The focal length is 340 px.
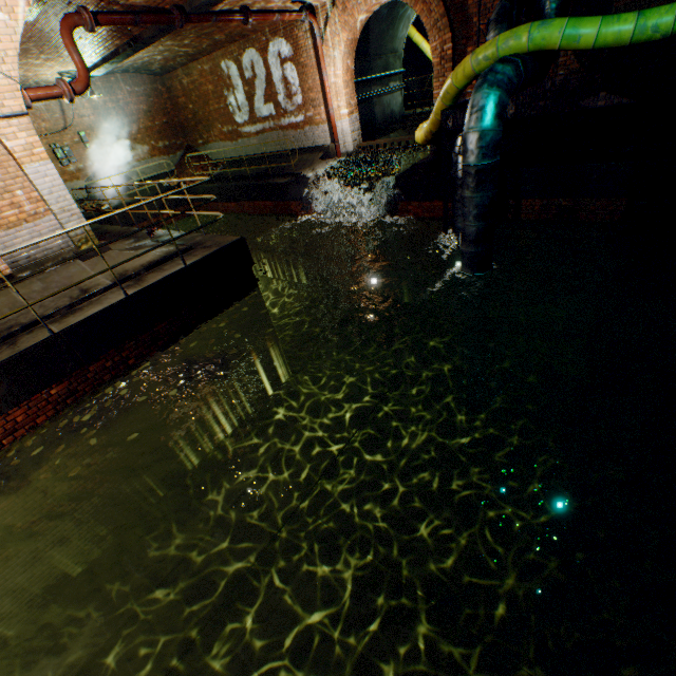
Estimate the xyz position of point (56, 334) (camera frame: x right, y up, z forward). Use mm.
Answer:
(-4502, 59, 5406)

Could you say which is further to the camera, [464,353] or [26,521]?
[464,353]

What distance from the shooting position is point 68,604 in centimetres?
635

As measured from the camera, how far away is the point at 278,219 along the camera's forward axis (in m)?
13.0

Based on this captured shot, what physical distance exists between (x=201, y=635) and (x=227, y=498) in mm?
2398

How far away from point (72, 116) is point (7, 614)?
675 inches

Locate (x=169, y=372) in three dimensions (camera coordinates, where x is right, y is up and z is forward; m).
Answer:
(-3.53, -0.72, 7.09)

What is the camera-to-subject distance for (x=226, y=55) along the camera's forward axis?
1340 cm

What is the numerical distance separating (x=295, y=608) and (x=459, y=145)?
1008 centimetres

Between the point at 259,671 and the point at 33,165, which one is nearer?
the point at 259,671

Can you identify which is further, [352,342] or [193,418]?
[352,342]

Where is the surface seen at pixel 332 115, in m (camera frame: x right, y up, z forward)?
(-0.20, 7.80, 11.85)

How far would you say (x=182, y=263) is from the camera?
7.04 metres

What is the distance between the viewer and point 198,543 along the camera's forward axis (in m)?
7.20

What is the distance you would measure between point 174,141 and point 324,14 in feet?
34.7

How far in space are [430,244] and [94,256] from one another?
8636 millimetres

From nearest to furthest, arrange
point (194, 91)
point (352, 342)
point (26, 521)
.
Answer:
point (26, 521), point (352, 342), point (194, 91)

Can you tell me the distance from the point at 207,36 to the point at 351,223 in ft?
27.7

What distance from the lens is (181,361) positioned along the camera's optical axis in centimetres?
723

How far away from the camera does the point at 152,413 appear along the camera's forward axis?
7000mm

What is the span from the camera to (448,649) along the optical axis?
17.7 ft

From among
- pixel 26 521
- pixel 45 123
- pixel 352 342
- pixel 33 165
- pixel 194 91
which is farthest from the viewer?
pixel 194 91

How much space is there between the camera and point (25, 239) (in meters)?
6.55
